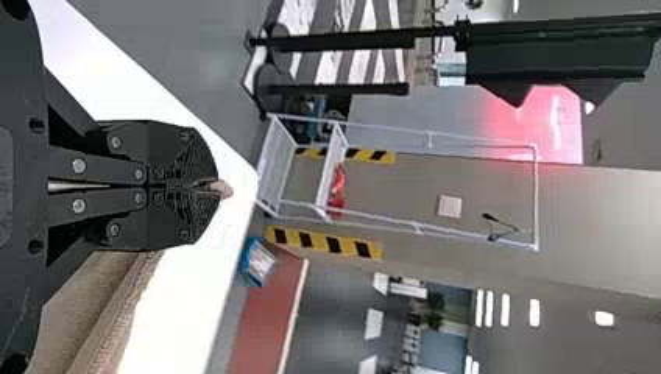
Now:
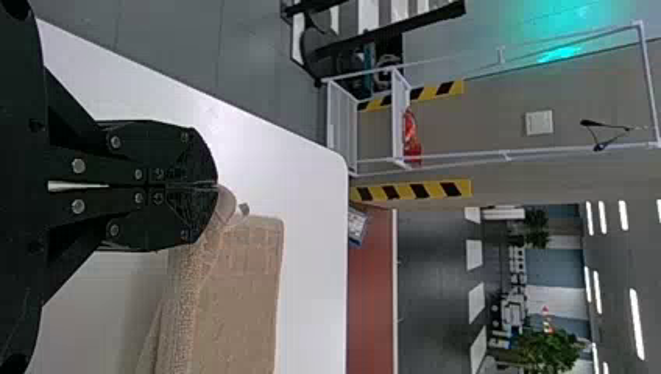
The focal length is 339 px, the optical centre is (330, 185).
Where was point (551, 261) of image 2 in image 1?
[440, 345]
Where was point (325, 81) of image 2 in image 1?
[269, 116]
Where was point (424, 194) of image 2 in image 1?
[337, 249]
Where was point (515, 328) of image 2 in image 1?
out of view
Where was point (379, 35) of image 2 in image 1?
[332, 91]
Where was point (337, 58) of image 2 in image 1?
[287, 99]
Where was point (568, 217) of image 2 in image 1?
[462, 305]
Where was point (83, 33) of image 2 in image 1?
out of view
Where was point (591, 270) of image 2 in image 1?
[473, 360]
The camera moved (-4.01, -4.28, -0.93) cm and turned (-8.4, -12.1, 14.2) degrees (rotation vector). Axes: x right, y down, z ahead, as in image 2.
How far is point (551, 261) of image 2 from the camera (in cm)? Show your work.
Same point in image 1: (440, 345)
Lens distortion: small
With the camera's turn undone = (440, 345) rotated by (8.4, 12.1, -14.2) degrees = (551, 260)
Shift in y = 260 - 261 = -1 px, too small to triangulate
Estimated depth ≈ 1241.7 cm
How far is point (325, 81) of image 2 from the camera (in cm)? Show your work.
Same point in image 1: (269, 116)
Lens distortion: small
With the camera's turn undone = (269, 116) rotated by (8.4, 12.1, -14.2) degrees = (318, 73)
Shift in y = 73 - 81 = -8 px, too small to triangulate
Estimated depth ≈ 206.6 cm
